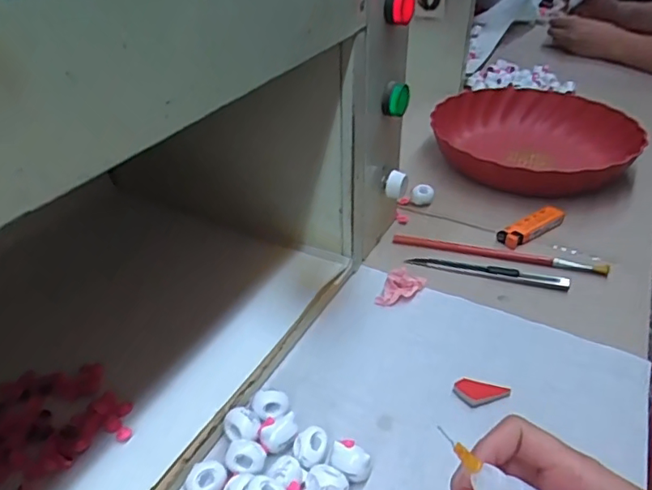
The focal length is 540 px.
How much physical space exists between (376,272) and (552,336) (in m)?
0.16

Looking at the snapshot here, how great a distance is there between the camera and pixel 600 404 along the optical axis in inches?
14.97

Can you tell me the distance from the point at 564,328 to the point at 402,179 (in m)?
0.19

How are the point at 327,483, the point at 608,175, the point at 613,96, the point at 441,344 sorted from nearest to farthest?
the point at 327,483, the point at 441,344, the point at 608,175, the point at 613,96

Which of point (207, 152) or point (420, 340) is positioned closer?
point (420, 340)

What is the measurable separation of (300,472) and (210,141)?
0.986 feet

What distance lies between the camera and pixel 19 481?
1.023ft

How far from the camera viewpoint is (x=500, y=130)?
0.73m

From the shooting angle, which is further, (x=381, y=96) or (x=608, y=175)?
(x=608, y=175)

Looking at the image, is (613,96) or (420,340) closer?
(420,340)

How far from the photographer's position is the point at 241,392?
1.227 ft

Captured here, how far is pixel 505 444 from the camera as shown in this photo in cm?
26.5

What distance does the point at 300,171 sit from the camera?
0.46 m

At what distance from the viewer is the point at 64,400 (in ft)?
1.19

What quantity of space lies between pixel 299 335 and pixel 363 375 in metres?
0.06

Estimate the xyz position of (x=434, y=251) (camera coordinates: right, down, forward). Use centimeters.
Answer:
(10.4, 0.7, 51.8)

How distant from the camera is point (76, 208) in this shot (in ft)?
1.67

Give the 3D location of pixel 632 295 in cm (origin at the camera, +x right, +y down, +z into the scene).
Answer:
(26.3, 4.3, 46.2)

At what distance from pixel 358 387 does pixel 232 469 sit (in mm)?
108

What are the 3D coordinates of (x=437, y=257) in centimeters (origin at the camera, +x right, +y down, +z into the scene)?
(10.6, 1.2, 51.3)

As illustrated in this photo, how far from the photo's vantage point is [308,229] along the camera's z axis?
485mm

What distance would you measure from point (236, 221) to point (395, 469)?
27.5cm

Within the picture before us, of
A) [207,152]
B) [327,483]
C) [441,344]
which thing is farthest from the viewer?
[207,152]
